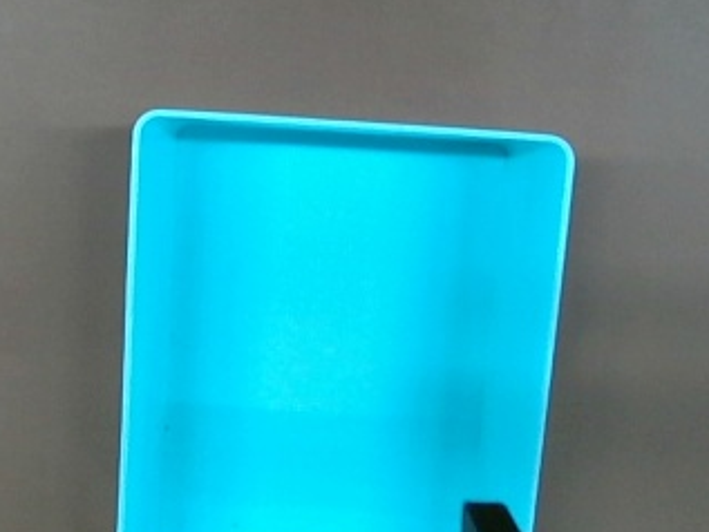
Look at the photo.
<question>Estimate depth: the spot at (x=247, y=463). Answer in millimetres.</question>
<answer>About 608 millimetres.</answer>
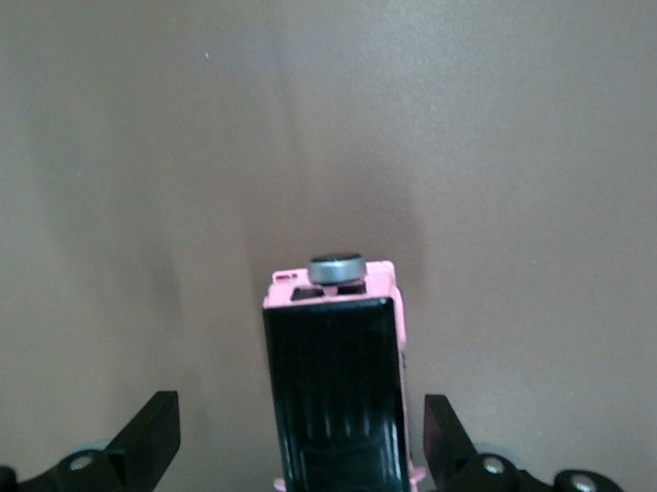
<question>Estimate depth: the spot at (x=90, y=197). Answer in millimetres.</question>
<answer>About 187 millimetres.</answer>
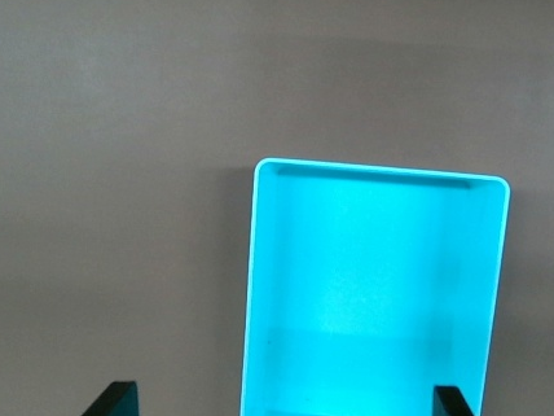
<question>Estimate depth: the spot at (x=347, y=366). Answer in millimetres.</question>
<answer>About 593 millimetres.</answer>
